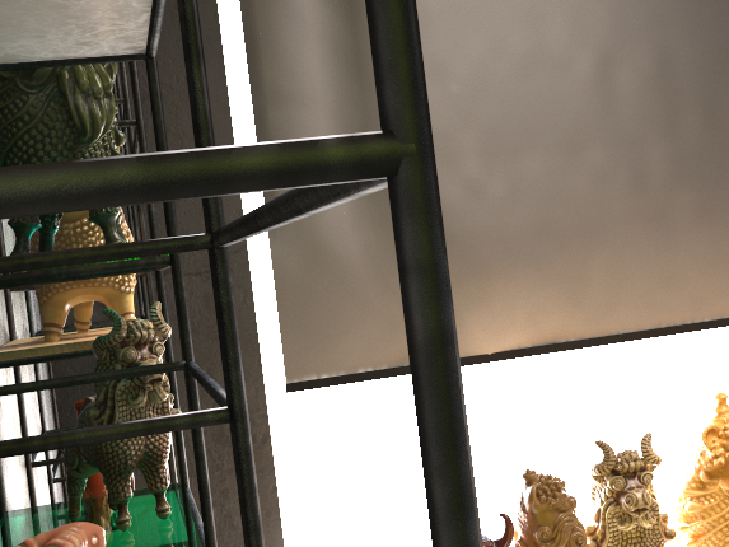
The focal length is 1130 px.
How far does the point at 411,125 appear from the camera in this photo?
0.25 metres

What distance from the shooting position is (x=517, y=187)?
3745 mm

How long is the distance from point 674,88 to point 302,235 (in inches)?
55.8

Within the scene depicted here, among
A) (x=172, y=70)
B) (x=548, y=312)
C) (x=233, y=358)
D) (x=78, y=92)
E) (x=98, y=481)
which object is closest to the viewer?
(x=233, y=358)

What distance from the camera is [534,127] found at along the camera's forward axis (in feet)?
12.4

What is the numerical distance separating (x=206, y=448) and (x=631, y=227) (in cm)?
160

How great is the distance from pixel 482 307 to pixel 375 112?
727 mm

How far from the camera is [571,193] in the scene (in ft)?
12.4

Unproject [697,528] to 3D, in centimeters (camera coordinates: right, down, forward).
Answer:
(95, 73, 320)

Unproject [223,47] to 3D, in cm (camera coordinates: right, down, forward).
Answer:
(-48, -77, 383)

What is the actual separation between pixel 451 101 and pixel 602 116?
1.80 ft

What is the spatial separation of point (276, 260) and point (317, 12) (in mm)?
813

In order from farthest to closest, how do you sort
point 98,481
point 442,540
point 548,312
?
1. point 548,312
2. point 98,481
3. point 442,540

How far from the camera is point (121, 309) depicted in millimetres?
1837

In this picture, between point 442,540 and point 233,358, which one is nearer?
point 442,540

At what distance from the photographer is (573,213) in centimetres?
379

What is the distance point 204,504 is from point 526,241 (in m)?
2.65

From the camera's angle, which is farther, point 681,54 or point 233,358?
point 681,54

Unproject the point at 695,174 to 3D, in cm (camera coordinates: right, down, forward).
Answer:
(116, -34, 390)

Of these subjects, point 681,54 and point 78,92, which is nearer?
point 78,92

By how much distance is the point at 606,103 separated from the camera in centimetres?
384

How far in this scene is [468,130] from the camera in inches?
146

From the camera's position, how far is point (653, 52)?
153 inches
